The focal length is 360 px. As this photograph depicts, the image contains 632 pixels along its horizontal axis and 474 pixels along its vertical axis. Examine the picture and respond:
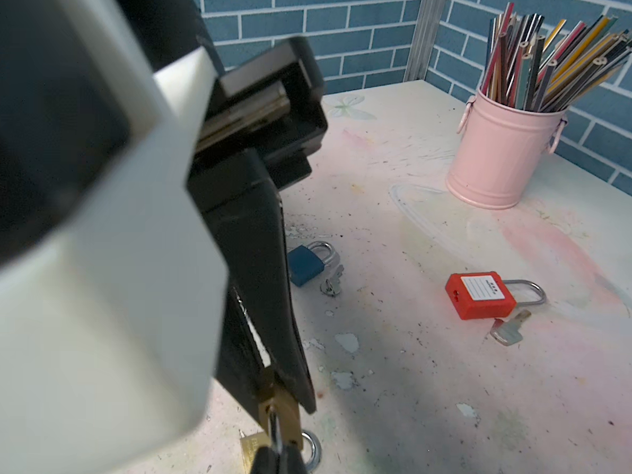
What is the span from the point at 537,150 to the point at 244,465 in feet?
1.410

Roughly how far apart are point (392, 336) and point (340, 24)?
615mm

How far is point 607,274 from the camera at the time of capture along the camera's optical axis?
41.6 cm

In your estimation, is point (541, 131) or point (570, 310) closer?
point (570, 310)

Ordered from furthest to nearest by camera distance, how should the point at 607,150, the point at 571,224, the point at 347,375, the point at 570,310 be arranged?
the point at 607,150 > the point at 571,224 > the point at 570,310 > the point at 347,375

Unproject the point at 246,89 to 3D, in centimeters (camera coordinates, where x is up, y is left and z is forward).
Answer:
(3.5, 1.8, 9.2)

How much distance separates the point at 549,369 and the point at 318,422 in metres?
0.202

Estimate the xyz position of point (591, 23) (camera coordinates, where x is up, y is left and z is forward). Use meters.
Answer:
(0.278, -0.378, 0.572)

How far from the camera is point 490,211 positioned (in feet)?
1.577

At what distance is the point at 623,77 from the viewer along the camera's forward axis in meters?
0.552

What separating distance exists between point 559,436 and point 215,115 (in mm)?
323

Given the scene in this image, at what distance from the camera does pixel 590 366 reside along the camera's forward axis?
1.074 feet

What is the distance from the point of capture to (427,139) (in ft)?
2.007

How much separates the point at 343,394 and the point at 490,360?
5.24 inches

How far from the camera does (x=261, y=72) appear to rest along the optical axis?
0.298 feet

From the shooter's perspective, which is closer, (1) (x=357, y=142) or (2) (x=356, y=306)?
(2) (x=356, y=306)

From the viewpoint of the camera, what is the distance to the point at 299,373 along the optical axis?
11.9cm

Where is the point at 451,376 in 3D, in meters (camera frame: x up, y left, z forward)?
(-0.108, -0.109, 0.305)

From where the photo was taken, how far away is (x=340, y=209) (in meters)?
0.458

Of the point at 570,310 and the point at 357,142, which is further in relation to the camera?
the point at 357,142

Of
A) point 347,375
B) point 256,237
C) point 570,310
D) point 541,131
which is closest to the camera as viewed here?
point 256,237

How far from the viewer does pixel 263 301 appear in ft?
0.345

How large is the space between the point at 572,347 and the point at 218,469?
315 millimetres
